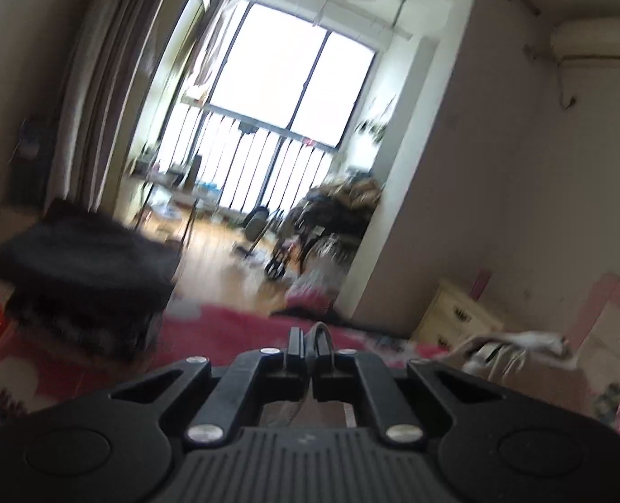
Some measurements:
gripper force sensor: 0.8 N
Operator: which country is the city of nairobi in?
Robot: nairobi is in kenya.
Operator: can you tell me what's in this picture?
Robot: it's a tilted, slightly blurry view of a lived-in room with a floral-patterned cover, a stack of dark fabric, a small set of drawers and a bright, cluttered area by big windows, with a dark gripper in front.
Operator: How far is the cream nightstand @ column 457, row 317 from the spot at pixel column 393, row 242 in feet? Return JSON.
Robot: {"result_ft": 1.7}
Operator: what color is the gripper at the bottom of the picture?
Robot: black and dark grey
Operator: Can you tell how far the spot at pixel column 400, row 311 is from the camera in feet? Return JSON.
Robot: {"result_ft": 6.1}
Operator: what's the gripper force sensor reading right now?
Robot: 0.8 N
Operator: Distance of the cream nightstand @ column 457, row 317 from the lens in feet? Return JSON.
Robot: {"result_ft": 5.1}
